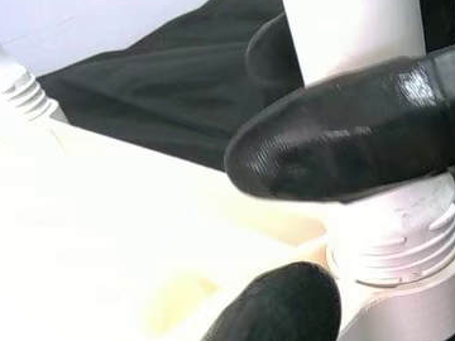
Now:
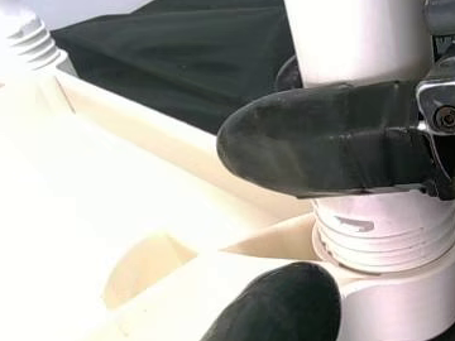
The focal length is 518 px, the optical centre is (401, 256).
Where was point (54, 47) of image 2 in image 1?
[45, 97]
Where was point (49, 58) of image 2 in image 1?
[42, 109]
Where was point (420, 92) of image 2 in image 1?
moved
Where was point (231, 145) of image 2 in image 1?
moved
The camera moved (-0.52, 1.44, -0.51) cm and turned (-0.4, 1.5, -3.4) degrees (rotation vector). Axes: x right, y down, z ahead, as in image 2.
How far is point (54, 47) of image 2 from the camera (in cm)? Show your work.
Match in image 1: (45, 97)
Lens distortion: small
Without the rotation = (45, 97) rotated by (0.4, -1.5, 3.4) degrees = (34, 68)
Parallax in y = 68 - 47 = 21 px
Pixels from centre = 68 - 256 = -188 px
Depth = (focal length * move down - pixels from centre * move ahead) / parallax = (518 * 1.44 - (-188) * (-0.51)) / 21 = (745.92 - 95.88) / 21 = 650.04 / 21 = 31.0 cm
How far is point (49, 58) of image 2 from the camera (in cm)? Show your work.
Match in image 1: (42, 109)
Lens distortion: small
Without the rotation = (42, 109) rotated by (0.4, -1.5, 3.4) degrees = (30, 80)
Parallax in y = 80 - 58 = 22 px
Pixels from centre = 80 - 256 = -176 px
Depth = (focal length * move down - pixels from centre * move ahead) / parallax = (518 * 1.44 - (-176) * (-0.51)) / 22 = (745.92 - 89.76) / 22 = 656.16 / 22 = 29.8 cm
